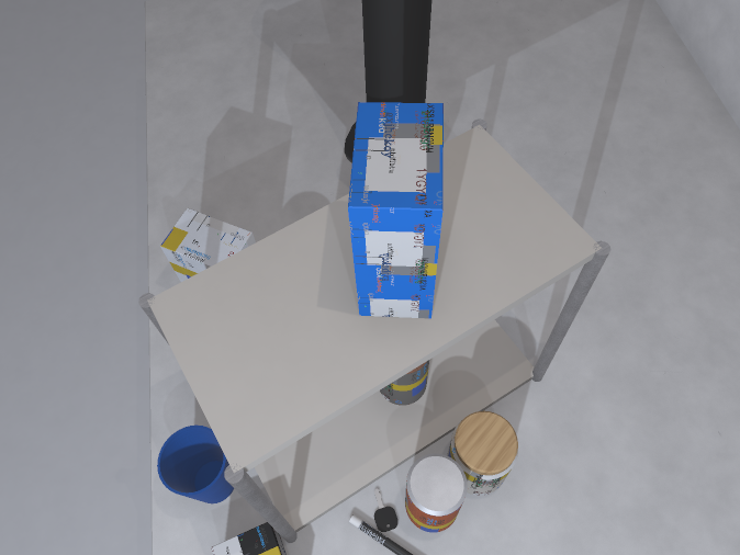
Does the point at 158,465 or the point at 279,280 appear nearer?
the point at 279,280

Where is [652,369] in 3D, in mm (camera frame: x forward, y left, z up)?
(905, -383, -124)

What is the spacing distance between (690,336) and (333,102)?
690 mm

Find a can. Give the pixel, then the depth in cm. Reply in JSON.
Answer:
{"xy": [435, 491], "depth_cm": 71.6}

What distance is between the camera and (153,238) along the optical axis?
1.037 m

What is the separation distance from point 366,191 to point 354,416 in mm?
487

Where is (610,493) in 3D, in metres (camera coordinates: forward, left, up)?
(0.828, -0.297, -0.266)

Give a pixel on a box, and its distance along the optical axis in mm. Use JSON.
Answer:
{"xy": [396, 206], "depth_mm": 442}

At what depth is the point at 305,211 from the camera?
105.3cm

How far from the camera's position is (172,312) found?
1.960 feet

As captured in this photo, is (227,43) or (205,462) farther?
(227,43)

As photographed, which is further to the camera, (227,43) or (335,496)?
(227,43)

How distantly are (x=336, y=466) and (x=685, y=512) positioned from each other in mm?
427

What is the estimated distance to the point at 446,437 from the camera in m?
0.868

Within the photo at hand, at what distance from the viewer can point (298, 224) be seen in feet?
2.102

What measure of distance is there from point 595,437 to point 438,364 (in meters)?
0.219

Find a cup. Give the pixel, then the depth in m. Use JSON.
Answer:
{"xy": [194, 465], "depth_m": 0.838}

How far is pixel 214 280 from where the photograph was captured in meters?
0.613

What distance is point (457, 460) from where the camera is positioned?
29.93 inches

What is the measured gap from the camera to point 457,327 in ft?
1.906

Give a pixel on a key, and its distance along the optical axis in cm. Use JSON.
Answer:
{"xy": [384, 516], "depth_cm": 81.9}
